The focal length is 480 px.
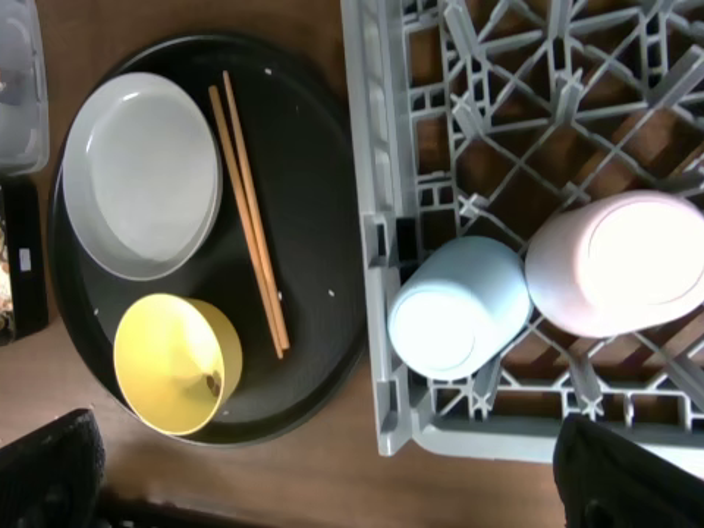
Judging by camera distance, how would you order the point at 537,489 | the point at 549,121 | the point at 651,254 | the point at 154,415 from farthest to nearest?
the point at 154,415
the point at 537,489
the point at 549,121
the point at 651,254

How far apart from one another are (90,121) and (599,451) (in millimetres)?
503

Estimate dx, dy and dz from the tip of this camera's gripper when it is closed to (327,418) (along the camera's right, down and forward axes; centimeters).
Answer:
(-1.5, 9.6, 30.8)

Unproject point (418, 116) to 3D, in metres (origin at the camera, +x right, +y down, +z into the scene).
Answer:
(0.047, -0.104, 0.339)

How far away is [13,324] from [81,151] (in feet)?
0.666

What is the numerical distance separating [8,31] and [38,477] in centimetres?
55.7

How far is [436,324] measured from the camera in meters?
0.253

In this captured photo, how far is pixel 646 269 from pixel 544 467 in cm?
20.0

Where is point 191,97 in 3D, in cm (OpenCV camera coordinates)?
(-14.6, -15.1, 42.2)

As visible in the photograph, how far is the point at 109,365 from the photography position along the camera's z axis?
1.557 ft

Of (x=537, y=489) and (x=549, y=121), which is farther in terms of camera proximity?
(x=537, y=489)

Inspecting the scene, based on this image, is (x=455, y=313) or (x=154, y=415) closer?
(x=455, y=313)

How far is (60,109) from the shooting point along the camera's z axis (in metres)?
0.484

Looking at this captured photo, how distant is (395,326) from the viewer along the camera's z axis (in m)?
0.263

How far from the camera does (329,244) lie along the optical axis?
38.6 cm

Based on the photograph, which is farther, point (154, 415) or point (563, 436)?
point (154, 415)

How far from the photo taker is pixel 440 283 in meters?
0.248

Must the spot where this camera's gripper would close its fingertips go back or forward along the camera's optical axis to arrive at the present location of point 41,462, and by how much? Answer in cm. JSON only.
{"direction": "back", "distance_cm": 2.2}

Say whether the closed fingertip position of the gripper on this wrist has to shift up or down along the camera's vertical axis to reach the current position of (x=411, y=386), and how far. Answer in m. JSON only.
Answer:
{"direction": "down", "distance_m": 0.045}

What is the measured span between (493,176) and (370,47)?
0.122 metres

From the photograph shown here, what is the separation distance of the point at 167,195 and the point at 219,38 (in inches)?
5.77

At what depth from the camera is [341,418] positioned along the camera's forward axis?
39.9cm

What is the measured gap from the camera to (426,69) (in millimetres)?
342

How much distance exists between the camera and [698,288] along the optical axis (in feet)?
0.670

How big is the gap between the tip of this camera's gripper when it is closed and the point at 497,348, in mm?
181

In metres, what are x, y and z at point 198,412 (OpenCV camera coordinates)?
(-0.138, 0.134, 0.420)

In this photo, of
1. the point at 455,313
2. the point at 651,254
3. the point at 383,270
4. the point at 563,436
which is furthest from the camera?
the point at 383,270
